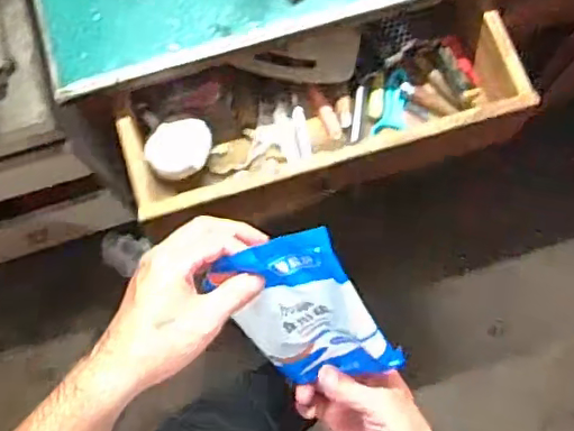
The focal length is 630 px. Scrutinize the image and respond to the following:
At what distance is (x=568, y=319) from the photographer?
1.681 m

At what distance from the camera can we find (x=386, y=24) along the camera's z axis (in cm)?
90.2

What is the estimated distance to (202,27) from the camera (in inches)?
30.93

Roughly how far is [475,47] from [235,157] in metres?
0.379

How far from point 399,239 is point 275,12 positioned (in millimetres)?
1058

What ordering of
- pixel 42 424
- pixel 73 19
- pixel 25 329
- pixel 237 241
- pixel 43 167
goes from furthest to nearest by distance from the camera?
pixel 25 329 > pixel 43 167 > pixel 73 19 > pixel 237 241 > pixel 42 424

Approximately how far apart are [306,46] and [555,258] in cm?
109.5

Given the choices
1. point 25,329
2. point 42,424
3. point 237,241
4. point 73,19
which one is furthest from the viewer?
point 25,329

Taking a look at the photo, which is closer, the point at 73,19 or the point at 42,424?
the point at 42,424

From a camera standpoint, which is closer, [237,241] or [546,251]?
[237,241]

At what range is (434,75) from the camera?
92.0 centimetres

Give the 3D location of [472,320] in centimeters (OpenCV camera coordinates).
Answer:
(51.6, 29.2, 176.1)

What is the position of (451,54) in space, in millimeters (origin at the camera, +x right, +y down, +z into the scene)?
(230, -226, 881)

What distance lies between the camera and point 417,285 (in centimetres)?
175.5

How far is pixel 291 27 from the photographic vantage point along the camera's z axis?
79.3 cm

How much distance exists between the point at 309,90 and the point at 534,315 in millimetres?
1119

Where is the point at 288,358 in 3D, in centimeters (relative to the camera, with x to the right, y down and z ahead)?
(0.1, 11.7, 51.7)

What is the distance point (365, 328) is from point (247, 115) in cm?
49.9

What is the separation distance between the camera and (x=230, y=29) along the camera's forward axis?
0.784m

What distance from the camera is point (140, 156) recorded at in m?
0.817

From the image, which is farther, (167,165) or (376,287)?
(376,287)

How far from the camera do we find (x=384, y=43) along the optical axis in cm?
90.3

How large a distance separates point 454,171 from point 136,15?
1101mm
